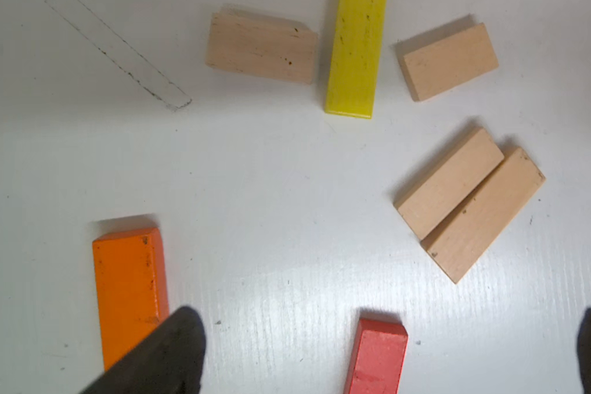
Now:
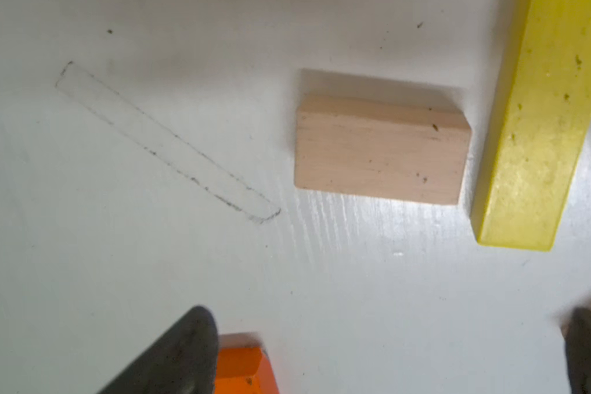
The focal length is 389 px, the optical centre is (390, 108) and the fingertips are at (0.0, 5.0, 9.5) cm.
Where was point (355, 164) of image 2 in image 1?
[247, 50]
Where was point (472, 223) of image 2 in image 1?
[320, 103]
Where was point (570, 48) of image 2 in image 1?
out of view
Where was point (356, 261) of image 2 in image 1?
[243, 141]
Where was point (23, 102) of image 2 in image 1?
[15, 11]
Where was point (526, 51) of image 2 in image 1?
out of view
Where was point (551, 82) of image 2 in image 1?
[359, 8]
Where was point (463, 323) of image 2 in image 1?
[321, 198]
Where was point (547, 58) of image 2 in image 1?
out of view
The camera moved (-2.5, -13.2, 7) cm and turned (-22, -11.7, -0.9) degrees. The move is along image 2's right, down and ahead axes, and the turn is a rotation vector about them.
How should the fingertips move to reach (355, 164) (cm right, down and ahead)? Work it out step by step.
Match in image 1: (247, 50)
Lens distortion: small
With the camera's turn undone = (247, 50) rotated by (22, 11.7, 0.9) degrees = (321, -115)
Disparity in y = -115 - 164 = -279 px
Pixels from centre = -115 - 108 = -223 px
Depth = (focal length * move down - pixels from centre * move ahead) / disparity = (389 * (-13.2) - (-223) * 7) / (-279) = (-5134.8 - (-1561)) / (-279) = -3573.8 / (-279) = 12.8 cm
Right of the camera ~ -1.1 cm
Down from the camera ~ 1.7 cm
From the fingertips = (right, down, depth) - fingertips = (-1.1, 1.7, 12.8) - (0.0, 5.0, 9.5) = (-1.1, -3.3, 3.3) cm
If I closed now, would that point be between the fingertips? no
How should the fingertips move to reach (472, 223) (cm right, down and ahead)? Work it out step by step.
Match in image 1: (320, 103)
Lens distortion: small
With the camera's turn undone = (320, 103) rotated by (22, 11.7, 0.9) degrees = (400, -55)
Disparity in y = -55 - 223 = -278 px
Pixels from centre = -55 - 108 = -163 px
Depth = (focal length * move down - pixels from centre * move ahead) / disparity = (389 * (-13.2) - (-163) * 7) / (-278) = (-5134.8 - (-1141)) / (-278) = -3993.8 / (-278) = 14.4 cm
Right of the camera ~ 3.0 cm
Down from the camera ~ 4.0 cm
From the fingertips = (right, down, depth) - fingertips = (3.0, 4.0, 14.4) - (0.0, 5.0, 9.5) = (3.0, -1.0, 4.9) cm
If I closed now, would that point be between the fingertips? no
